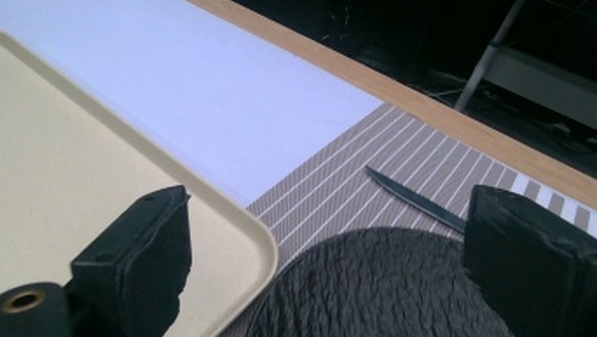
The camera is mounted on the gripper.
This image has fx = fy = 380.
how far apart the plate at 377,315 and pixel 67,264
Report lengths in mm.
~181 mm
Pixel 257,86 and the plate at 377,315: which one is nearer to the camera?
the plate at 377,315
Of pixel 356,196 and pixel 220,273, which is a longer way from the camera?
pixel 356,196
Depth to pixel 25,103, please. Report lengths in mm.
~307 mm
